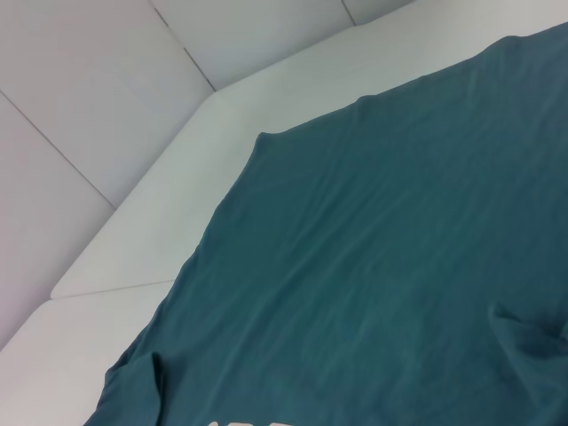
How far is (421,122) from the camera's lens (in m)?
0.593

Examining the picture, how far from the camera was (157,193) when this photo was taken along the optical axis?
3.155 ft

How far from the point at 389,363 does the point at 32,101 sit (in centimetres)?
83.6

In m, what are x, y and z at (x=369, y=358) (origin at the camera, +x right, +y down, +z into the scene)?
(0.057, 0.102, 0.383)

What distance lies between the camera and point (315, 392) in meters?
0.390

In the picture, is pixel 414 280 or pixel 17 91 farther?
pixel 17 91

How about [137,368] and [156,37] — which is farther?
[156,37]

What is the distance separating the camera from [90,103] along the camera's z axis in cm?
103.5

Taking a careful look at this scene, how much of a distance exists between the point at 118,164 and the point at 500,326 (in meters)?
0.880

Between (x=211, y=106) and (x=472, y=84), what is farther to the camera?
(x=211, y=106)

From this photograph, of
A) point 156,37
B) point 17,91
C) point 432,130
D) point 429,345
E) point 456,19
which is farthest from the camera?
point 156,37

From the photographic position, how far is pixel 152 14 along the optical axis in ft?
3.815

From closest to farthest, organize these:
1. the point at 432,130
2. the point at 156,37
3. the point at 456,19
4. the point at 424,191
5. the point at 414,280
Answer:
1. the point at 414,280
2. the point at 424,191
3. the point at 432,130
4. the point at 456,19
5. the point at 156,37

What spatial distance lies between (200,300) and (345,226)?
0.597ft

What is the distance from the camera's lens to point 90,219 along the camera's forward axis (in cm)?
100.6

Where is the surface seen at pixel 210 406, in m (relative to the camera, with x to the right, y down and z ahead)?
(-0.065, 0.157, 0.446)

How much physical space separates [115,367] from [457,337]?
377 millimetres

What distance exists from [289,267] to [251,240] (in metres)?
0.102

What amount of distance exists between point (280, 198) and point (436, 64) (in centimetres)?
26.1

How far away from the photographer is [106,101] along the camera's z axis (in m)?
1.061

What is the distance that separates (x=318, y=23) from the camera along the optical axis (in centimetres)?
103.9

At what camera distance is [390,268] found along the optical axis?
1.447ft

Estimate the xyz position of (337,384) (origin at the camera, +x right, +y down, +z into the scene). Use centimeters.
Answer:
(3.4, 12.0, 38.3)
